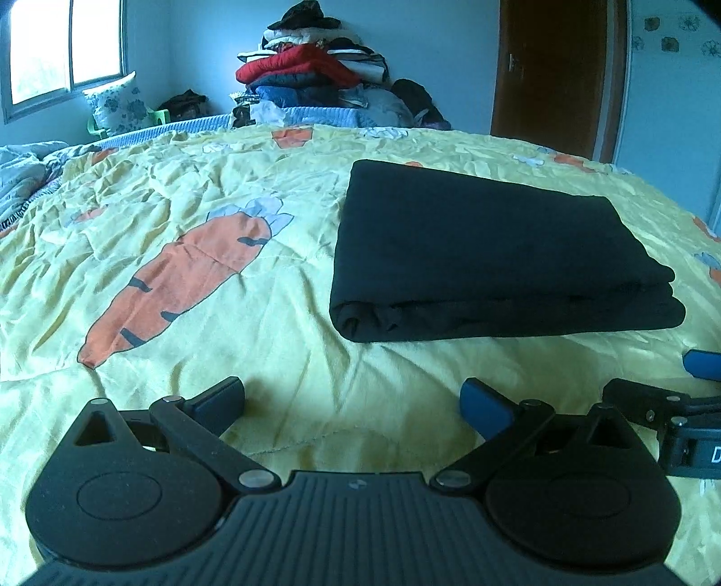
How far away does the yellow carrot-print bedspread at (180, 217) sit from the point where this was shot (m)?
Estimated at 0.297 m.

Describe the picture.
A gripper faces a folded black cloth on a yellow carrot-print bedspread, with a pile of clothes, a window and a brown door behind.

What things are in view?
Bedspread, folded black cloth, clothes pile, pillow, door, window, gripper

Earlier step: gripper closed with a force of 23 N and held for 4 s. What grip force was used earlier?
The gripper closed with a force of 23 N.

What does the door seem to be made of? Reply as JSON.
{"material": "wood"}

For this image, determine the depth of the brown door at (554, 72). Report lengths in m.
The camera is 1.701 m from the brown door at (554, 72).

